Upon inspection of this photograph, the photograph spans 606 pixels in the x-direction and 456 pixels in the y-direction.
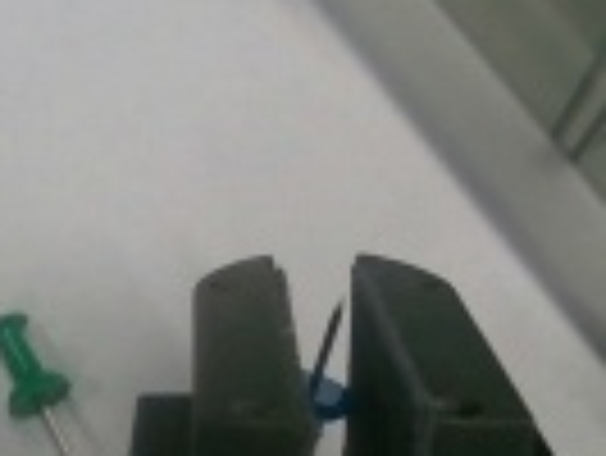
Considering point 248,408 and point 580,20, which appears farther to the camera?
point 580,20

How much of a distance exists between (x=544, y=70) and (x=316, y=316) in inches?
1.75

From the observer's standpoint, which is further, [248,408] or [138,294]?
[138,294]

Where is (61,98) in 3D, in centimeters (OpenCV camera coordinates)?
(-3.7, -2.0, 14.9)

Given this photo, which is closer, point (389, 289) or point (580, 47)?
point (389, 289)

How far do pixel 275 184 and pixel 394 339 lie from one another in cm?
6.1

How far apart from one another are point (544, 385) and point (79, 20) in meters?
0.09

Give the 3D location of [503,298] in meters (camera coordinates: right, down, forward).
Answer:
(0.028, 0.010, 0.141)

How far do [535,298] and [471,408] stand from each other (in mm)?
67

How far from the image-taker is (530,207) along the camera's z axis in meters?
0.14

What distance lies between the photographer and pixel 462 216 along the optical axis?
0.14 m

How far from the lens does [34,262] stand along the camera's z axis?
141 millimetres

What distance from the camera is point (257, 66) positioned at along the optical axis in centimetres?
15.2

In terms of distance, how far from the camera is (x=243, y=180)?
0.15 metres

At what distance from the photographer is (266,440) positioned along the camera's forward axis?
0.247ft

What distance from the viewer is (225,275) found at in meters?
0.10

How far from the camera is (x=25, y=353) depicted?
0.13 m

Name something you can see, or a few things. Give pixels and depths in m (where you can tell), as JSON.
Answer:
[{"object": "small blue push pin", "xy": [316, 394]}, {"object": "green push pin", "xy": [25, 371], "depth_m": 0.132}]
